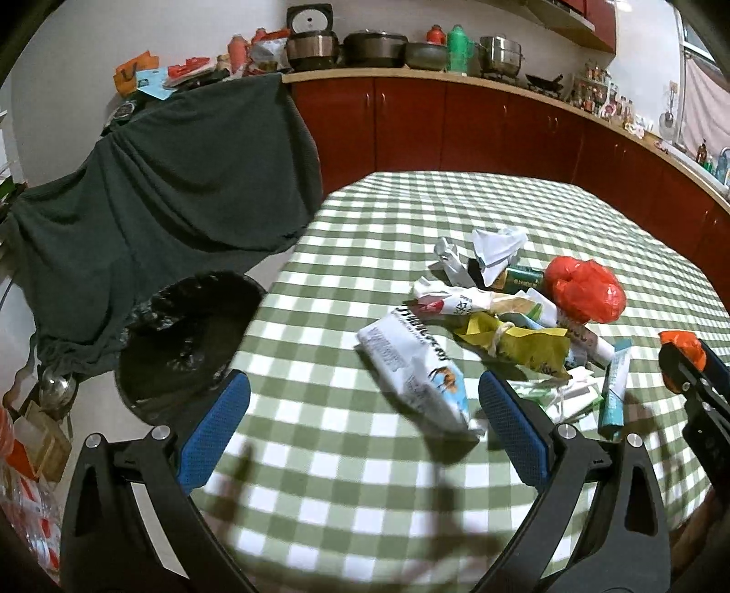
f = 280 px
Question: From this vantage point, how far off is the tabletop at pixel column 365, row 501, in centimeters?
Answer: 11 cm

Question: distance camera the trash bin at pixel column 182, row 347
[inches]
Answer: 14 in

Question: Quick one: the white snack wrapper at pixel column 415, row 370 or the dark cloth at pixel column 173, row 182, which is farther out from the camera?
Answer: The dark cloth

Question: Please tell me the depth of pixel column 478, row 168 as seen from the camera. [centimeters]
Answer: 131 cm

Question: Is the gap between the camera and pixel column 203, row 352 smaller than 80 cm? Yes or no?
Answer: Yes

